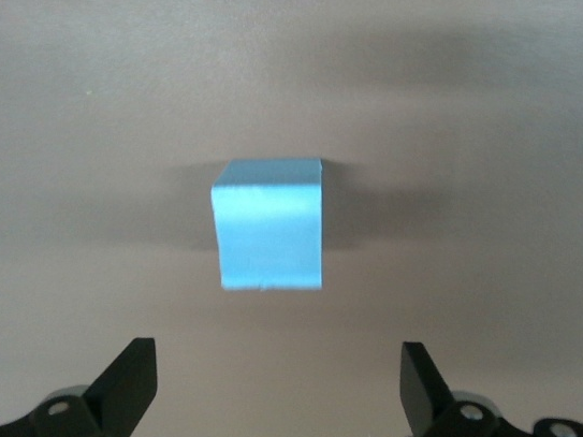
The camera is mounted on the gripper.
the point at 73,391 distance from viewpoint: 342 millimetres.
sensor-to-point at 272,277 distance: 239 millimetres.
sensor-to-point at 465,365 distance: 325 millimetres.
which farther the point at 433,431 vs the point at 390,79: The point at 390,79.
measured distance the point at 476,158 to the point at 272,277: 150 millimetres.
